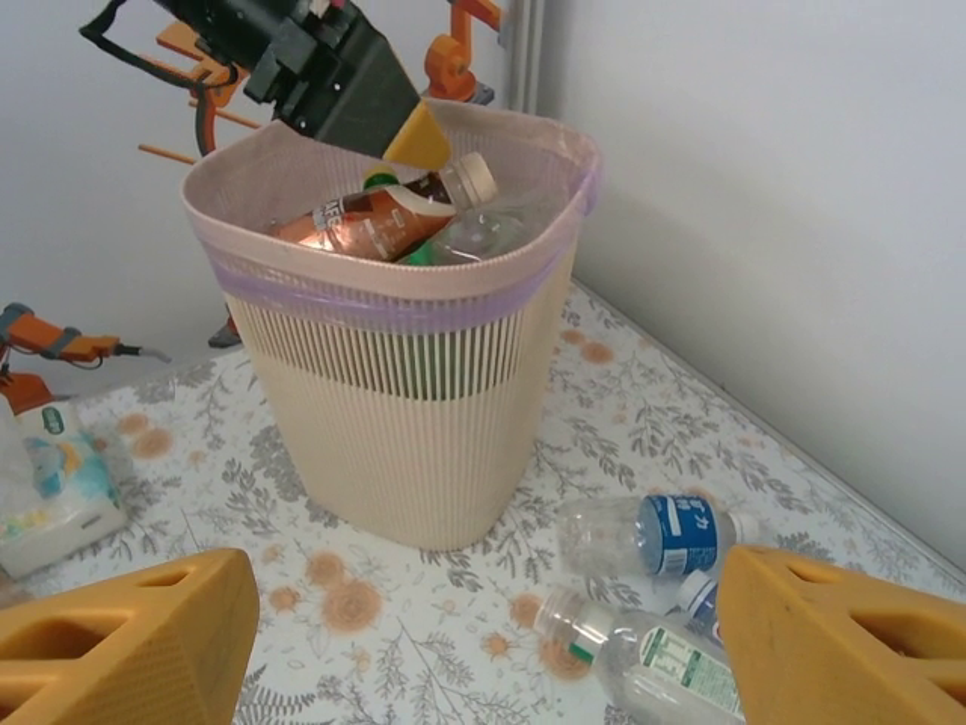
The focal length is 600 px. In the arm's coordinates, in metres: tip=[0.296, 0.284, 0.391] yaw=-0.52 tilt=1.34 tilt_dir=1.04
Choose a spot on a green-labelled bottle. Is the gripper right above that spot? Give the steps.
Green-labelled bottle: pixel (649, 662)
Going straight down, the gripper lands: below the picture
Offset right in the picture: about 0.121 m
Offset up in the picture: about 0.126 m
Picture right, in the arm's axes = (cos(yaw), sin(yaw)) = (cos(-0.52), sin(-0.52)) = (0.868, -0.497)
Picture up, in the arm's axes = (-sin(yaw), cos(yaw)) = (0.497, 0.868)
Move = offset right * picture right + offset up * picture up = 0.121 * (0.868, -0.497) + 0.126 * (0.497, 0.868) = (0.168, 0.049) m
New position = tip + move = (0.296, 0.284) + (0.168, 0.049) = (0.464, 0.333) m
Distance to move = sqrt(0.168^2 + 0.049^2) = 0.175 m
Lined up (within 0.02 m)? 0.175 >= 0.02, so no
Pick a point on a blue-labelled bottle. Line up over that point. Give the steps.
Blue-labelled bottle: pixel (664, 532)
Going straight down, the gripper lands: below the picture
Offset right in the picture: about 0.153 m
Offset up in the picture: about 0.225 m
Picture right, in the arm's axes = (cos(yaw), sin(yaw)) = (cos(-0.52), sin(-0.52)) = (0.868, -0.497)
Picture up, in the arm's axes = (-sin(yaw), cos(yaw)) = (0.497, 0.868)
Move = offset right * picture right + offset up * picture up = 0.153 * (0.868, -0.497) + 0.225 * (0.497, 0.868) = (0.245, 0.119) m
New position = tip + move = (0.296, 0.284) + (0.245, 0.119) = (0.541, 0.403) m
Distance to move = sqrt(0.245^2 + 0.119^2) = 0.272 m
Lined up to begin with (within 0.02 m)? 0.272 >= 0.02, so no
